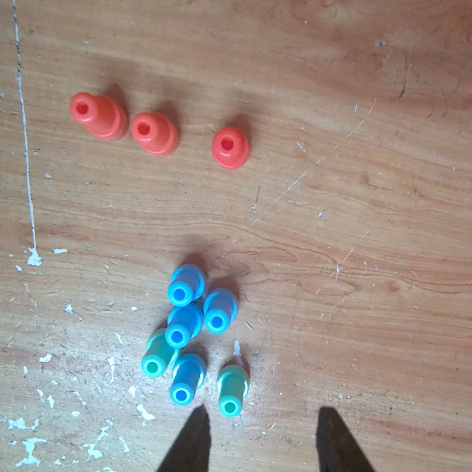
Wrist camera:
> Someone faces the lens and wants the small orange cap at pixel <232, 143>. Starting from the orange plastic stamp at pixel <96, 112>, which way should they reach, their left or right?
left
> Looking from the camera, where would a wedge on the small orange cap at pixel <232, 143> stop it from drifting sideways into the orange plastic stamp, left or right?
left
